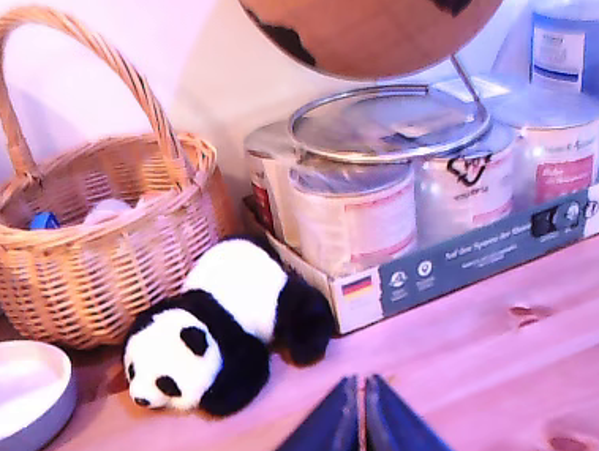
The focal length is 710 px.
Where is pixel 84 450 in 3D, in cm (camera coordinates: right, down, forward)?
(-14.9, 15.6, 50.2)

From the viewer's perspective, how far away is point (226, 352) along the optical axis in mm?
530

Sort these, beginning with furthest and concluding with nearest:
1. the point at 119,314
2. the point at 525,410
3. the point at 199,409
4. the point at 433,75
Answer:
1. the point at 433,75
2. the point at 119,314
3. the point at 199,409
4. the point at 525,410

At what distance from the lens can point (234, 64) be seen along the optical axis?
0.717 metres

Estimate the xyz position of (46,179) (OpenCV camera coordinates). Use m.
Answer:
(-0.233, -0.042, 0.676)

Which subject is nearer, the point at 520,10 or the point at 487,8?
the point at 487,8

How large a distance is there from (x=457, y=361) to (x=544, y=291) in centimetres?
11.9

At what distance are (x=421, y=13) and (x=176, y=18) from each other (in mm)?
266

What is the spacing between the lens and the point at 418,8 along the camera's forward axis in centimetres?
51.1

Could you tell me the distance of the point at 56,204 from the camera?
0.686 metres

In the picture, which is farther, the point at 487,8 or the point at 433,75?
the point at 433,75

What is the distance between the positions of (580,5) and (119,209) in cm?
48.4

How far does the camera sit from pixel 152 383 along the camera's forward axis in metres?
0.510

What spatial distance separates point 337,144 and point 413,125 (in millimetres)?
74

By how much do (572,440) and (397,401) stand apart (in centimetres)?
37.9

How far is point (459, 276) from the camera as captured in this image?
611 mm

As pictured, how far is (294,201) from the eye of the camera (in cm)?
57.4

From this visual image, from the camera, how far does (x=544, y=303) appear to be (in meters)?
0.582

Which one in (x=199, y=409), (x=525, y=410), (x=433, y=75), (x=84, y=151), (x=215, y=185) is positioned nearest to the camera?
(x=525, y=410)

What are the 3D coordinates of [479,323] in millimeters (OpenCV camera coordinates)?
(146, 79, 570)

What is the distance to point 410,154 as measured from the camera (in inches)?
22.58

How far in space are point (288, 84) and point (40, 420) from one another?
1.331ft

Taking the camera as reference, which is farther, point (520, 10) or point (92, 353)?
point (520, 10)
